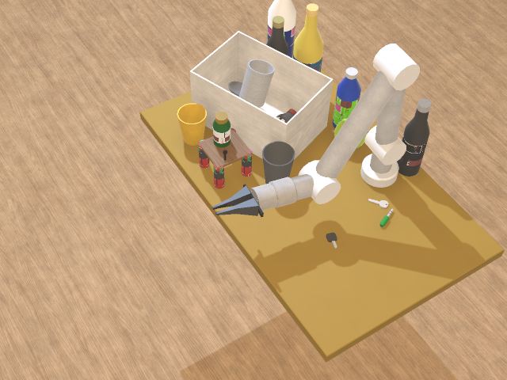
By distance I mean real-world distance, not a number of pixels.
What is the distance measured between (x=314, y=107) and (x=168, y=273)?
104.9 centimetres

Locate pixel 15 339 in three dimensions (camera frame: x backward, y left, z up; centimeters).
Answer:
(-258.3, 78.5, -49.2)

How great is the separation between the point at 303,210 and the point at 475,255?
1.380ft

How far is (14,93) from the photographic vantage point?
3.300m

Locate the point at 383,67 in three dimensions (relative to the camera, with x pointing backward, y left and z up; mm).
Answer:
(-1681, -278, 263)

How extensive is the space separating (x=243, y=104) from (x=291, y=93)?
0.729 feet

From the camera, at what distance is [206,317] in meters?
2.647

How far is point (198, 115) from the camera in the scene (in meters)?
2.032

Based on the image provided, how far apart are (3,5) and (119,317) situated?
1802 millimetres

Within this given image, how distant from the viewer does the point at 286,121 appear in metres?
2.035

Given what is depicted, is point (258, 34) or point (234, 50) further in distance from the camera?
point (258, 34)

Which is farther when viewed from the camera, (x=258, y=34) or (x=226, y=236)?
(x=258, y=34)

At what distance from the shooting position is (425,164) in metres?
3.098

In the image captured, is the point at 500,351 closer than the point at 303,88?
No

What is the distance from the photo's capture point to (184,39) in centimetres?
354.1

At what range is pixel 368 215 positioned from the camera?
75.16 inches

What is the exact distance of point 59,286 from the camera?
2712mm
